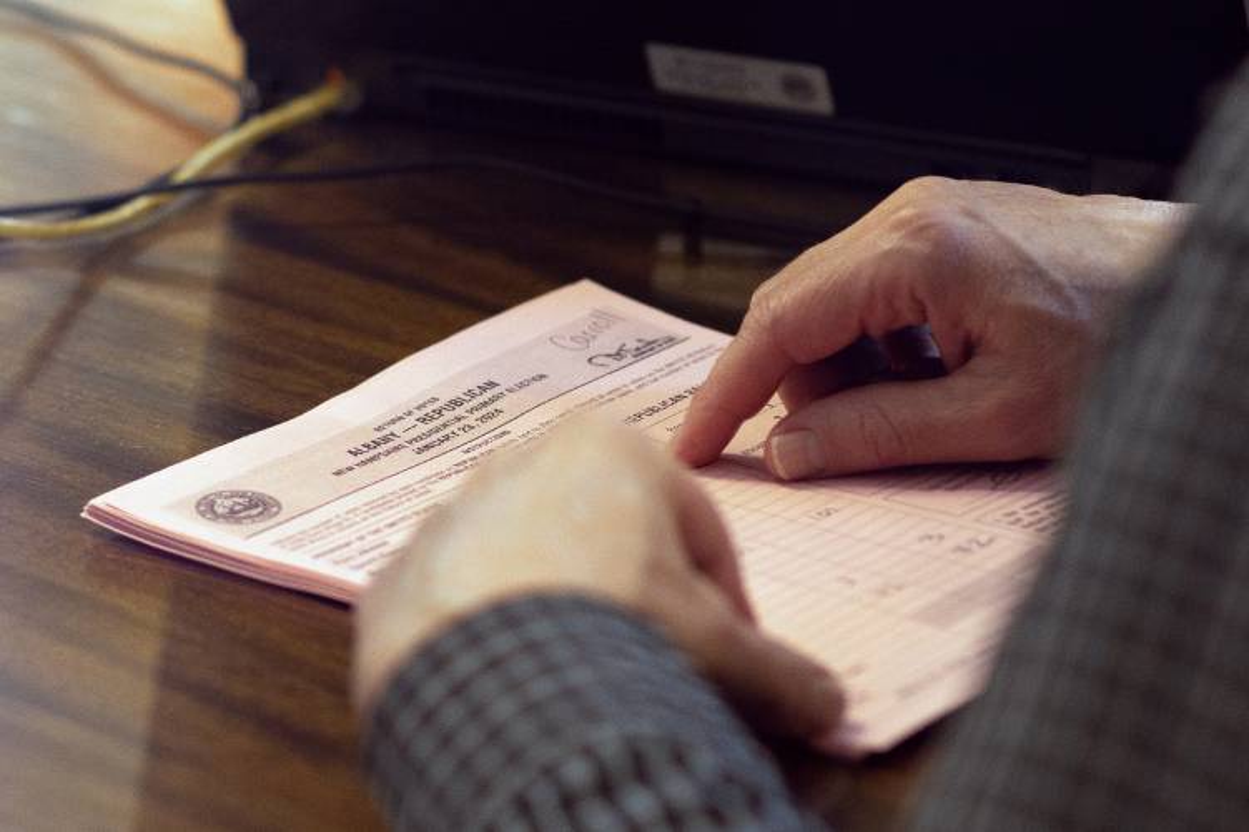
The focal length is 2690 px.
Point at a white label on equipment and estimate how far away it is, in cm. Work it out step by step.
Position in the image: (740, 79)
Endpoints: (647, 64), (832, 94)
Apparent size = √((832 - 647)² + (94 - 64)²) = 187 px
True size ≈ 6.6 cm
Depth = focal length · true size / apparent size = 2690 · 6.6 / 187 = 94.9 cm
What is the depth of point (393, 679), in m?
0.56
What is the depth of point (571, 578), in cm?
57.1
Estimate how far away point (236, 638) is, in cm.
66.2
